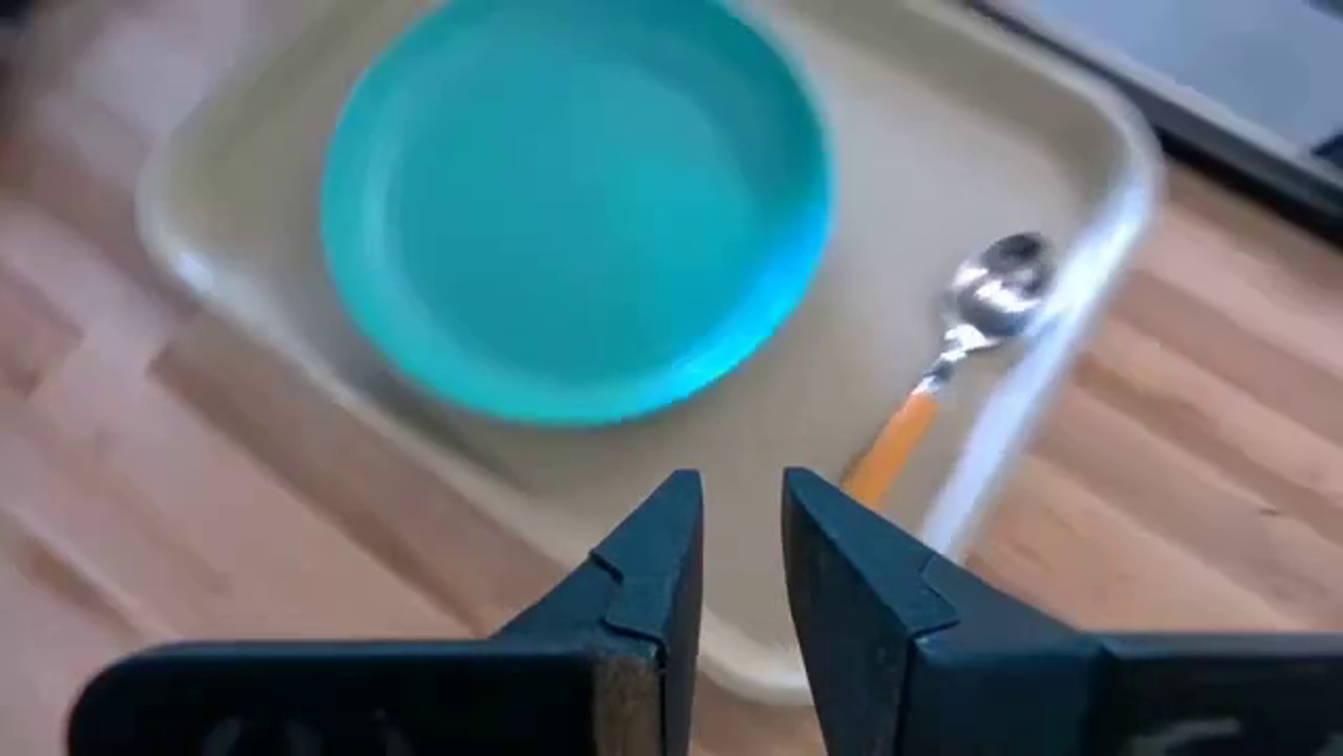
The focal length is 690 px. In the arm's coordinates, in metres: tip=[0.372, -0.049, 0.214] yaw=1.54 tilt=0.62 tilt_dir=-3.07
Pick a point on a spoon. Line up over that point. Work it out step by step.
Spoon: pixel (955, 347)
Where the gripper would land: (735, 540)
Error right in the image ~ 0.111 m
Error up in the image ~ 0.093 m
Image right, in the arm's axes = (cos(yaw), sin(yaw)) = (cos(1.54), sin(1.54)) = (0.031, 1.000)
Image up, in the arm's axes = (-sin(yaw), cos(yaw)) = (-1.000, 0.031)
Move = error right * image right + error up * image up = 0.111 * (0.031, 1.000) + 0.093 * (-1.000, 0.031) = (-0.090, 0.114) m
Target = tip + move = (0.372, -0.049) + (-0.090, 0.114) = (0.282, 0.065) m
Length of the move = sqrt((-0.090)**2 + 0.114**2) = 0.145 m
Already lined up (within 0.02 m)? 0.145 >= 0.02, so no
